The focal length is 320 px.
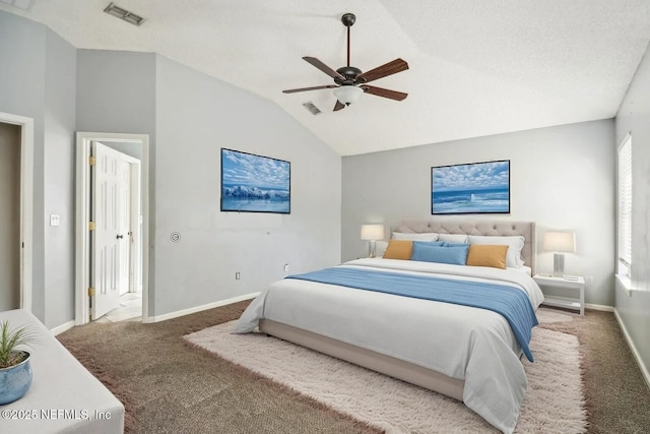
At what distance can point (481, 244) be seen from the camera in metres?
4.34

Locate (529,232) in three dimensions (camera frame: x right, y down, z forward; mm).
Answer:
(2790, 208, 4426)

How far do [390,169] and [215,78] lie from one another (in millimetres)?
3185

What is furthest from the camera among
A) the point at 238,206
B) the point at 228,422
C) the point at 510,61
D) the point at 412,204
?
the point at 412,204

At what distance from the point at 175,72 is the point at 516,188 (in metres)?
4.75

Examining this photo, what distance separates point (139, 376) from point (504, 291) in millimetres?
2999

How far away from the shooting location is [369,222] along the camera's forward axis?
6090 mm

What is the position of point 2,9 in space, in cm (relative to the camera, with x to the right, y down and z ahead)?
(-284, -183, 286)

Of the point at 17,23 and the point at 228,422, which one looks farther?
the point at 17,23

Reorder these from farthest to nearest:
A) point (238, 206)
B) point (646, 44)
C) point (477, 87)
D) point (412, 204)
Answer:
point (412, 204), point (238, 206), point (477, 87), point (646, 44)

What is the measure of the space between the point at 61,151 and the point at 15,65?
807 millimetres

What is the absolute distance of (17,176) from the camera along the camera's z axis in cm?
321

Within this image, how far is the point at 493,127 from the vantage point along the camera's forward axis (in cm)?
461

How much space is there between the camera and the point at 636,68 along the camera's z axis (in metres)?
2.92

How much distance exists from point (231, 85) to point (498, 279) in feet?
13.3

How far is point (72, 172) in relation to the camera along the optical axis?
350 centimetres

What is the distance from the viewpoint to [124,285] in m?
5.06

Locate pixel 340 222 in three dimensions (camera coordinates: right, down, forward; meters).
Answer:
(0.31, 0.10, 6.46)

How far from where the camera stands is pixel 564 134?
4.30m

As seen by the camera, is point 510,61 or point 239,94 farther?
point 239,94

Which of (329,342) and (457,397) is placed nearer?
(457,397)

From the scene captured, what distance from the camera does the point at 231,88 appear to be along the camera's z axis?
445 cm

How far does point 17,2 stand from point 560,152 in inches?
239
